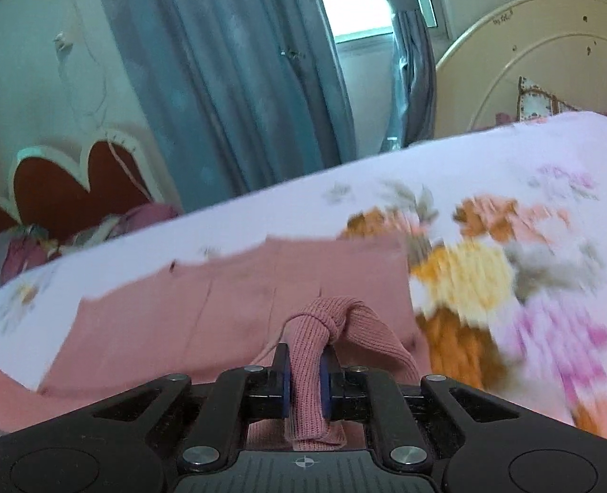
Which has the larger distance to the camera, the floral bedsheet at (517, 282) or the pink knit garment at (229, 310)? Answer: The pink knit garment
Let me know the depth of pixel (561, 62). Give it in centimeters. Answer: Roughly 111.4cm
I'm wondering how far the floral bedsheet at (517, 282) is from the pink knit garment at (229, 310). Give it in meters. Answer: Roughly 0.332m
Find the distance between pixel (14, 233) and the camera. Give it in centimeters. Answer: Roughly 149.6cm
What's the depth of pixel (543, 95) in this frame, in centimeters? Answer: Roughly 115.5cm
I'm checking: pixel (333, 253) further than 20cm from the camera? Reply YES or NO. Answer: YES
